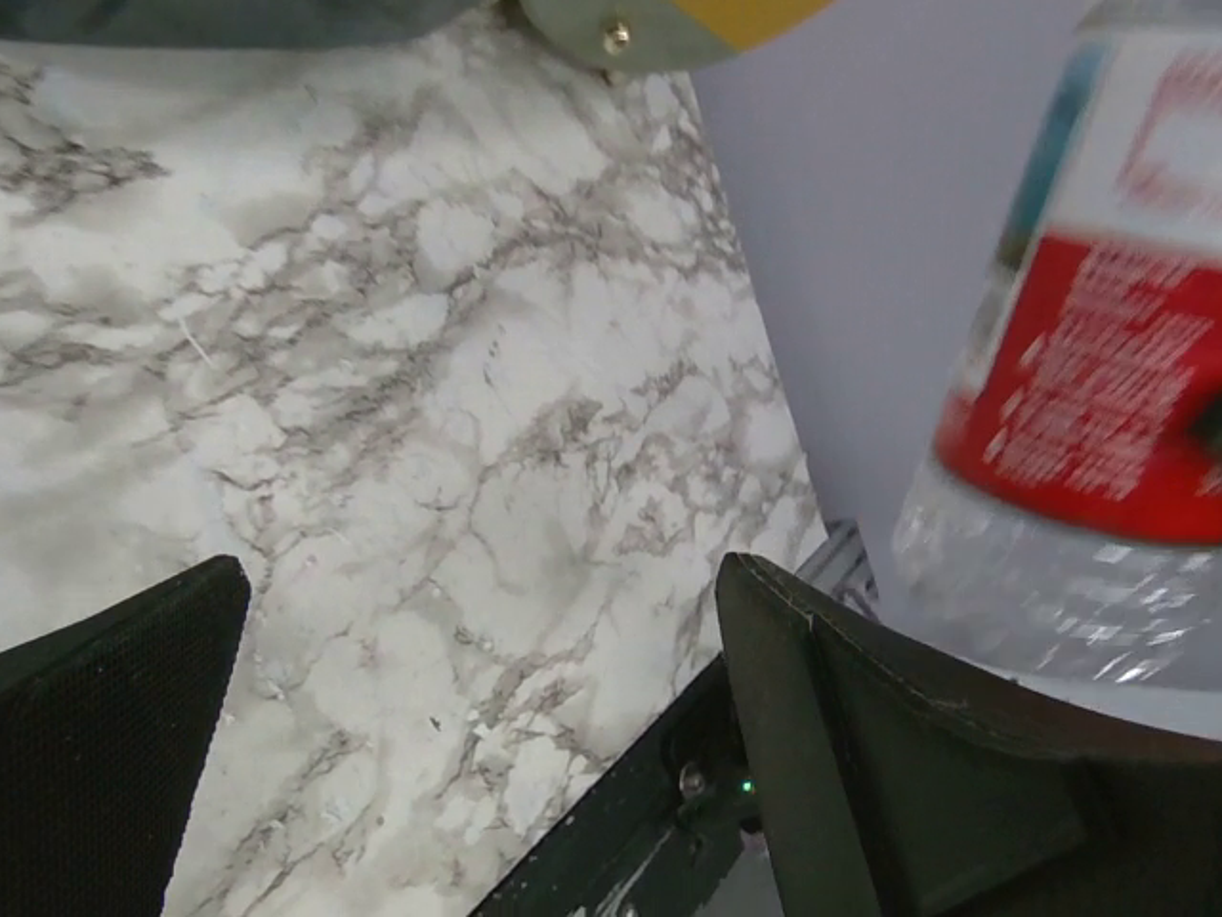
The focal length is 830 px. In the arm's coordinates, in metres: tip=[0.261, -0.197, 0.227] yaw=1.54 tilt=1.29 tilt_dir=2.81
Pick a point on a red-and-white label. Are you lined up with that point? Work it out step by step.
Red-and-white label: at (1156, 300)
Going straight down, the gripper lands at: (57, 640)
Offset right in the picture ≈ 0.067 m
Offset up in the picture ≈ 0.044 m
Picture right, in the arm's axes = (cos(yaw), sin(yaw)) = (cos(1.54), sin(1.54)) = (0.031, 1.000)
Picture up, in the arm's axes = (-sin(yaw), cos(yaw)) = (-1.000, 0.031)
Move = offset right × picture right + offset up × picture up = 0.067 × (0.031, 1.000) + 0.044 × (-1.000, 0.031) = (-0.042, 0.068) m
Goal = tip + move = (0.261, -0.197) + (-0.042, 0.068) = (0.219, -0.129) m
Length of the move = √((-0.042)² + 0.068²) = 0.080 m
Lined up (within 0.02 m)? 0.080 ≥ 0.02, so no
